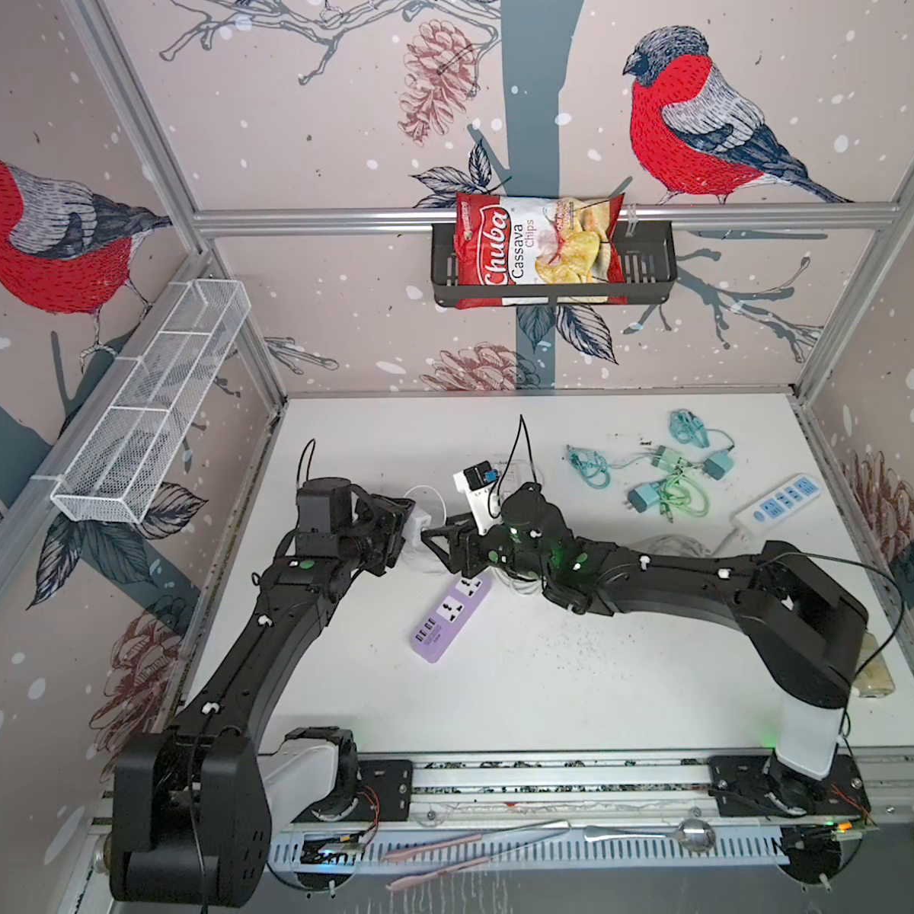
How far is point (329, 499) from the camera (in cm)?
64.7
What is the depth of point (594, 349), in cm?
123.2
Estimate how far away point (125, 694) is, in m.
0.796
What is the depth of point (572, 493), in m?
1.068
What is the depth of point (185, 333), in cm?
90.0
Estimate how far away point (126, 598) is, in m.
0.811
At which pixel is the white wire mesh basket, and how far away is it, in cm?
(125, 458), 73.0 cm
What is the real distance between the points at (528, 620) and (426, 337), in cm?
62.9
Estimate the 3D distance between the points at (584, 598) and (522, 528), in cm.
10.8
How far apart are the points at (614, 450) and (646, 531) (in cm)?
18.3
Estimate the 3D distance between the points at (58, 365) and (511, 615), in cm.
72.2
